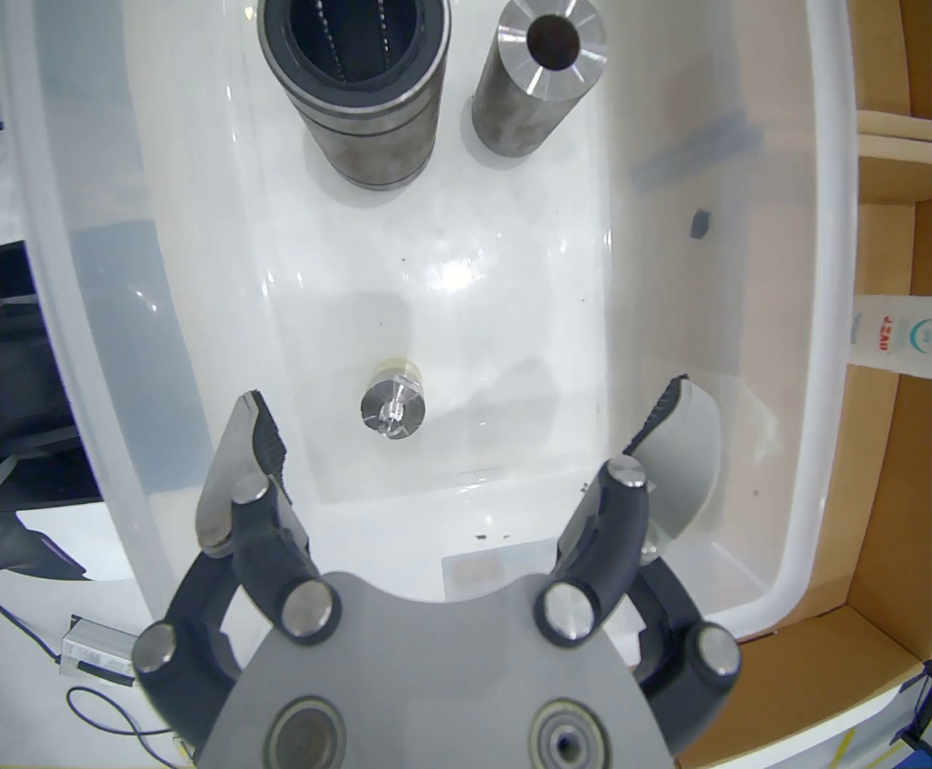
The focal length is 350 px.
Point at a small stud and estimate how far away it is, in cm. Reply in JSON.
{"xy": [390, 409], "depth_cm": 13.3}
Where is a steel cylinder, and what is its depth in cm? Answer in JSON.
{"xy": [536, 79], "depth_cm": 10.9}
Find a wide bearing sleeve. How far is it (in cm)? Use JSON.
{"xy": [356, 86], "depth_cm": 9.0}
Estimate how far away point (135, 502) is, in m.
0.081
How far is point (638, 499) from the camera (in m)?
0.078
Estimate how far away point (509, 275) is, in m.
0.173
